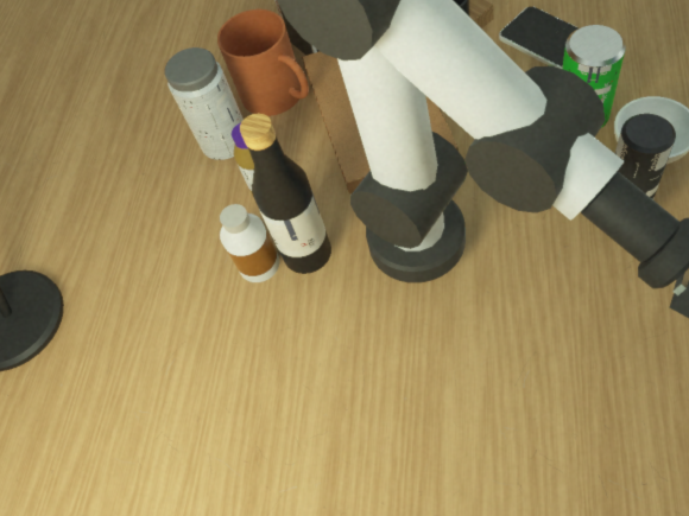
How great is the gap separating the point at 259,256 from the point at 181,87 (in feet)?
0.731

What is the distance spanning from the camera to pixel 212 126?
0.890 meters

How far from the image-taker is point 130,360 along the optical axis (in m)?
0.822

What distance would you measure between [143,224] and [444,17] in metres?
0.533

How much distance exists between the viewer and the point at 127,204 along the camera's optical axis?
0.941 meters

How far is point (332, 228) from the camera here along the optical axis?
869mm

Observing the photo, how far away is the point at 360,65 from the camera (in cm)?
56.5

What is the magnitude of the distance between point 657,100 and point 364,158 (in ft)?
1.192

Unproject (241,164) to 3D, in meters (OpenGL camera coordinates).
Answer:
(-0.122, 0.112, -0.848)

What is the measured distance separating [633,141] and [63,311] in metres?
0.675

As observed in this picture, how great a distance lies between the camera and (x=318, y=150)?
3.069 feet

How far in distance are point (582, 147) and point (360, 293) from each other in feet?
1.062

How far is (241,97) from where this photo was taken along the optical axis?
0.974 metres

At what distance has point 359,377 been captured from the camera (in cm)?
76.4

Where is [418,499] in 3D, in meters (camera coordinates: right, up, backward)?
(0.073, -0.237, -0.690)

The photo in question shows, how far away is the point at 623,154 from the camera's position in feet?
2.361

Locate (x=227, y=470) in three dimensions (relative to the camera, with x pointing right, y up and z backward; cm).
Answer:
(-12.1, -22.0, -73.7)
